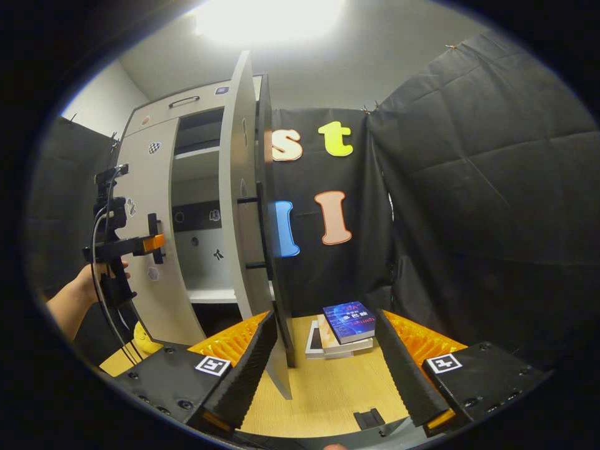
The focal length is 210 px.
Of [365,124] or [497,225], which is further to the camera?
[365,124]

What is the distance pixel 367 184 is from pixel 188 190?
1.483ft

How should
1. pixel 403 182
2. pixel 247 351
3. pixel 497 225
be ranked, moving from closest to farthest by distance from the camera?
pixel 247 351
pixel 497 225
pixel 403 182

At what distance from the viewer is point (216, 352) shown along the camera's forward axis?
0.254ft

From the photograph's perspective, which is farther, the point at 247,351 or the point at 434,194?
the point at 434,194

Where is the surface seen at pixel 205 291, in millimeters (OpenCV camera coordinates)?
(-146, 112, 267)

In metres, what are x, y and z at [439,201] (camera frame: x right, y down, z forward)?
(0.260, -0.053, 0.311)

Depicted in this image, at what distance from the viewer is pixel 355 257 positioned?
52.2 centimetres

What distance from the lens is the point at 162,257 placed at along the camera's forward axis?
0.22 metres

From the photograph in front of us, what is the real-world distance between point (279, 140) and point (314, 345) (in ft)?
1.86

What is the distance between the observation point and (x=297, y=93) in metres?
0.57

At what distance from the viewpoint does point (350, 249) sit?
0.52 m

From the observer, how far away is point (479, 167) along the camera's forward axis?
20.6 cm

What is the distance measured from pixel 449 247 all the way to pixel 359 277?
10.83 inches

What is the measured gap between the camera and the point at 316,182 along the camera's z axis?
20.61 inches

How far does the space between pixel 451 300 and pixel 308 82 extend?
0.90 metres

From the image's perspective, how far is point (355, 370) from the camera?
0.24 m

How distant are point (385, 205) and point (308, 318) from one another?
0.38m

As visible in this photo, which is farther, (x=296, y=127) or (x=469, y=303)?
(x=296, y=127)

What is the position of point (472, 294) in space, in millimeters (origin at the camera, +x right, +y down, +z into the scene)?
(312, 146, 247)

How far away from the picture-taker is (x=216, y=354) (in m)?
0.07

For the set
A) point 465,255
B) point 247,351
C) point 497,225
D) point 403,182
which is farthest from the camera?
point 403,182

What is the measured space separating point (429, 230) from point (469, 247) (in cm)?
10.5
